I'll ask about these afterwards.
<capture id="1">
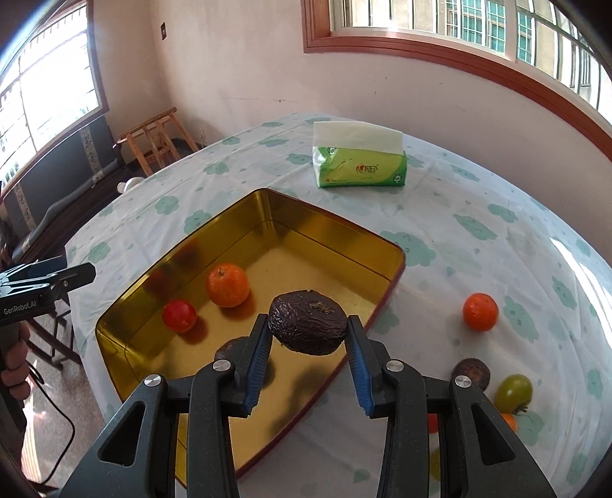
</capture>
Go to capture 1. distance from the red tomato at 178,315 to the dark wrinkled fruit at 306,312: 0.13 metres
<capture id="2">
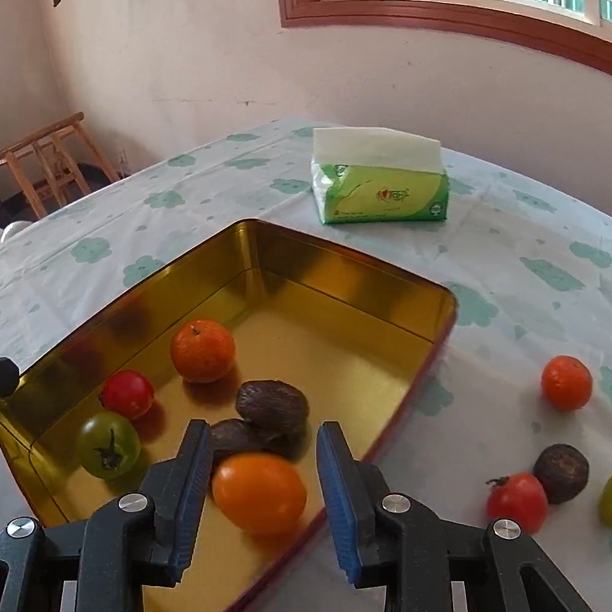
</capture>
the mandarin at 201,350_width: 0.04 metres
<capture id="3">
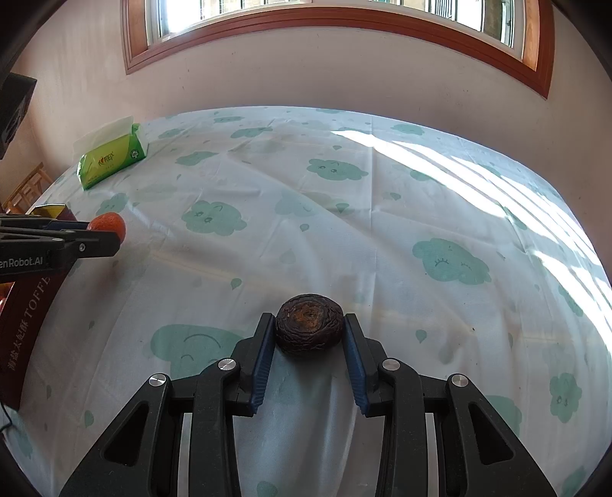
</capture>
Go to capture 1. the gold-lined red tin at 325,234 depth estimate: 0.24 metres
